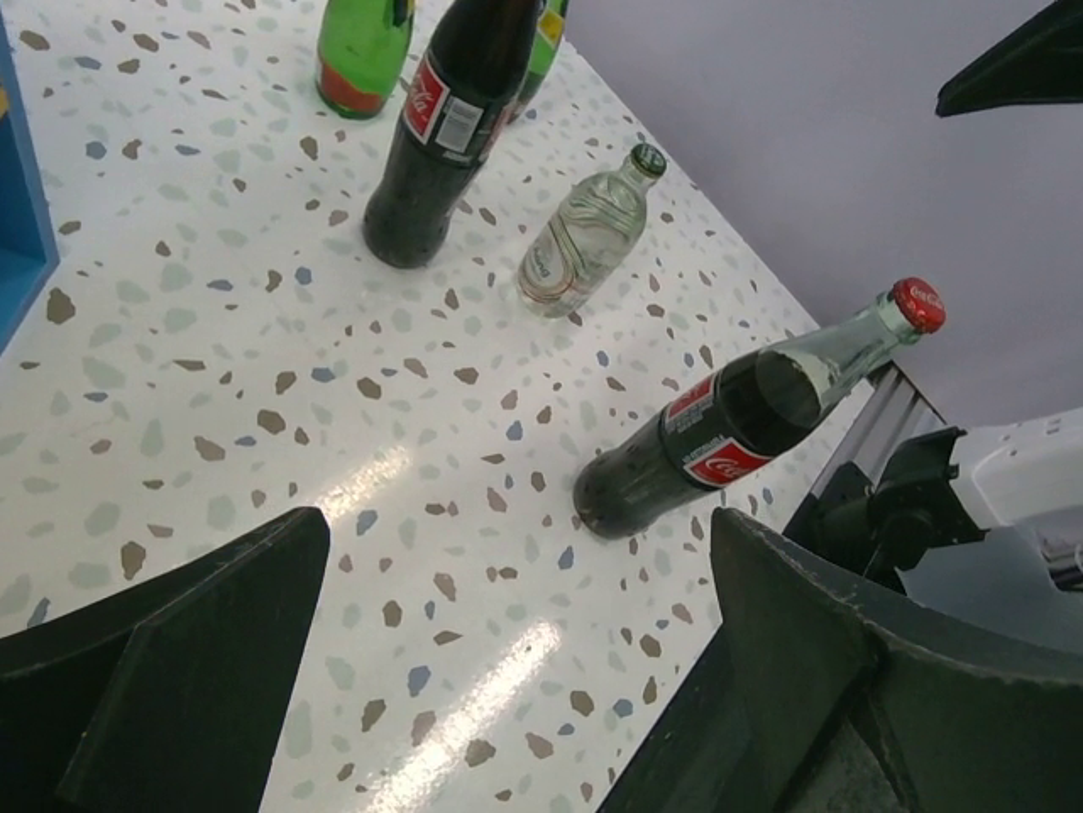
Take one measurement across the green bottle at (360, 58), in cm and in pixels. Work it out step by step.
True span ≈ 6.7 cm
Edges: (318, 56), (402, 60)
Apparent span = √((402 - 318)² + (60 - 56)²) = 84 px
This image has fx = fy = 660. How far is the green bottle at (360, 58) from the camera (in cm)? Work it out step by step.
Distance from the camera = focal length × true span / apparent span = 660 × 6.7 / 84 = 52.6 cm
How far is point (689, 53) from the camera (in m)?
0.75
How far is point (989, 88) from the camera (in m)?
0.26
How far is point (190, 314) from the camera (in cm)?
43.0
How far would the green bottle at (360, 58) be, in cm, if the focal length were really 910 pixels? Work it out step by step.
Distance from the camera = focal length × true span / apparent span = 910 × 6.7 / 84 = 72.6 cm
